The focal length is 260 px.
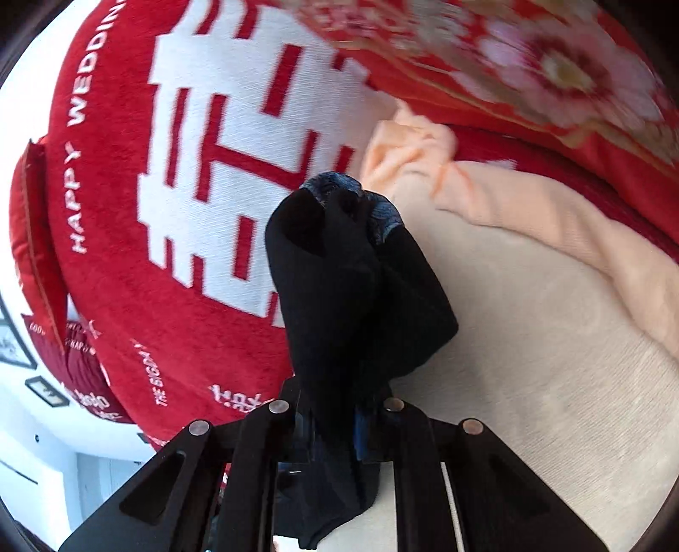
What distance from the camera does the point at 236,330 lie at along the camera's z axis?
34.1 cm

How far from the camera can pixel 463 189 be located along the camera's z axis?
13.9cm

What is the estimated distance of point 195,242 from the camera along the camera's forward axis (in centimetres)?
26.7

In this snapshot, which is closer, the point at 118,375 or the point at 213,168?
the point at 213,168

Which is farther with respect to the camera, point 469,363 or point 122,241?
point 122,241

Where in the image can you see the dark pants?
(352,297)

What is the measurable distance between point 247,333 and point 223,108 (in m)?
0.279

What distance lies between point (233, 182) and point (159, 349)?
1.156ft

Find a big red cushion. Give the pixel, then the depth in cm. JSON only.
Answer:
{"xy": [127, 212], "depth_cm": 25.4}

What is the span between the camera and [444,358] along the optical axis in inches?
5.77

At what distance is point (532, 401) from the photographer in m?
0.090

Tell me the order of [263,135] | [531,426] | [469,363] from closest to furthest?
[531,426] < [469,363] < [263,135]

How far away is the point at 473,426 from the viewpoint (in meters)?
0.065

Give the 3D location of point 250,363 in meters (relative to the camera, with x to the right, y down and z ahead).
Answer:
(-0.129, 0.115, 0.386)

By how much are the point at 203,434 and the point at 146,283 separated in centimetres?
34.3

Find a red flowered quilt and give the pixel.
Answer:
(551, 72)

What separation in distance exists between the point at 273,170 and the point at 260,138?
0.114ft

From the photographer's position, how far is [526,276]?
0.339 feet

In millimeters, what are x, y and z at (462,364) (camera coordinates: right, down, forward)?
(75, 43, 134)

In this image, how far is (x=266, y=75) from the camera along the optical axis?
17.1 centimetres
